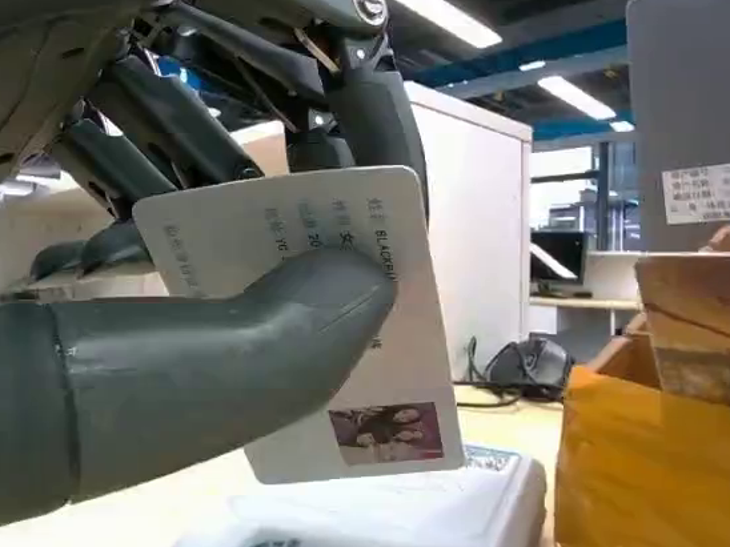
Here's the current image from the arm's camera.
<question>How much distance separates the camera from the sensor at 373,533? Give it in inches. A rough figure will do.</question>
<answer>6 in.</answer>
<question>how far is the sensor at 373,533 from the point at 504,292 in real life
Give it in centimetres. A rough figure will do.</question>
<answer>38 cm.</answer>
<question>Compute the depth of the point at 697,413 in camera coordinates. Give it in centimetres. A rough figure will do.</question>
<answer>12 cm.</answer>
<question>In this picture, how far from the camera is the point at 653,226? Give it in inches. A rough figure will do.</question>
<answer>12 in.</answer>
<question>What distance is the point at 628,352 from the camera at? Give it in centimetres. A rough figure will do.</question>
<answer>16 cm.</answer>
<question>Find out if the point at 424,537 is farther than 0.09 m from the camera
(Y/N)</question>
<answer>Y.</answer>
